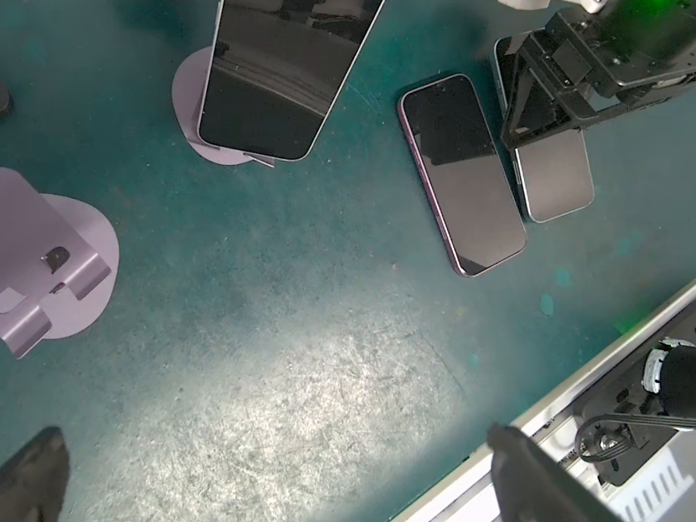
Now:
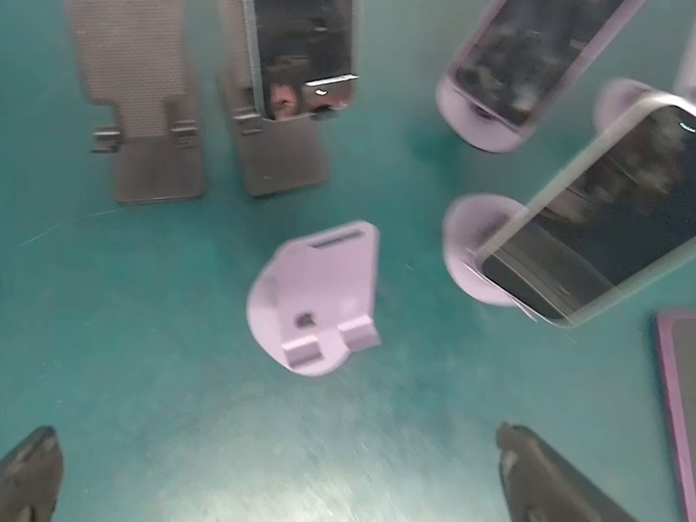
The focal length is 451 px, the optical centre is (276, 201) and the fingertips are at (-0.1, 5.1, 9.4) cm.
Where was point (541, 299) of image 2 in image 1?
[276, 140]
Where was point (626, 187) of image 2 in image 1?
out of view
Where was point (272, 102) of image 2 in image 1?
out of view
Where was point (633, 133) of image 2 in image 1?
out of view
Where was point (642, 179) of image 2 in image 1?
out of view
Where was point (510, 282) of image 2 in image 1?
[234, 138]
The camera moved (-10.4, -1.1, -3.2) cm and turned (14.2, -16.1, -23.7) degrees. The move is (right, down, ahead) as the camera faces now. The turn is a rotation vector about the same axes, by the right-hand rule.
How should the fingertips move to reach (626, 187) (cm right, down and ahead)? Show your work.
In image 1: out of view, so can't triangulate
Depth by eye ≈ 23.7 cm
Right of the camera = (x - centre x) · depth / focal length = (626 - 276) · 23.7 / 451 = 18.4 cm
Down from the camera = (y - centre y) · depth / focal length = (187 - 201) · 23.7 / 451 = -0.7 cm
Offset = (right, down, depth) - fingertips = (18.4, -0.7, 23.7) - (-0.1, 5.1, 9.4) = (18.5, -5.8, 14.3) cm
If I closed now, would that point be between the fingertips? no
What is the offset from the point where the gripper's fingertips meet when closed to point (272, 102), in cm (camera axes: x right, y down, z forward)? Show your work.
In image 1: out of view, so can't triangulate
Depth by eye ≈ 30.4 cm
Right of the camera ≈ -0.3 cm
Down from the camera ≈ -6.3 cm
Offset = (right, down, depth) - fingertips = (-0.3, -6.3, 30.4) - (-0.1, 5.1, 9.4) = (-0.2, -11.4, 21.0) cm
If I closed now, would that point be between the fingertips? no
